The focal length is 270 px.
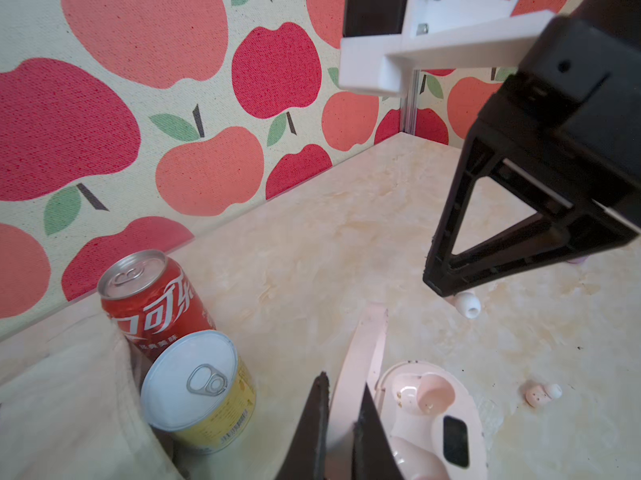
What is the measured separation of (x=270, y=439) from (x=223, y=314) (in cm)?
15.0

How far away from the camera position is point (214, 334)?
253 millimetres

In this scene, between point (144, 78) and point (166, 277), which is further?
point (144, 78)

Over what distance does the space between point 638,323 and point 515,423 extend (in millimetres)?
192

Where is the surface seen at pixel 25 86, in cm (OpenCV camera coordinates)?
(-32.6, -16.1, 32.0)

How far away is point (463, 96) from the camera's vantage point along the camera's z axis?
61.2cm

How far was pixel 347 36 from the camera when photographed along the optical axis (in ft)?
0.34

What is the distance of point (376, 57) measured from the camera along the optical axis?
98 mm

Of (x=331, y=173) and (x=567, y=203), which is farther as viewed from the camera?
(x=331, y=173)

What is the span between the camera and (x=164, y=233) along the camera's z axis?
472 mm

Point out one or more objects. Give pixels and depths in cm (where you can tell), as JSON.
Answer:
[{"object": "pink case", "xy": [430, 420]}, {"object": "red can", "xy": [151, 299], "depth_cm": 23.5}, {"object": "yellow can", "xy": [197, 386], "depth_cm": 22.4}]

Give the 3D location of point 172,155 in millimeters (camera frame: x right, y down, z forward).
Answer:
(-229, -124, 436)

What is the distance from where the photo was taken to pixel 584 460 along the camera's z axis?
200 millimetres

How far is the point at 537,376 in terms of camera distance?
24.7 centimetres

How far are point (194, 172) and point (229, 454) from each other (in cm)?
38.2

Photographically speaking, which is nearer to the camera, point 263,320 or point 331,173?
point 263,320

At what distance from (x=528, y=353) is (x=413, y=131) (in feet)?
2.09

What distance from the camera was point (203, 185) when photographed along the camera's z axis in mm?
482
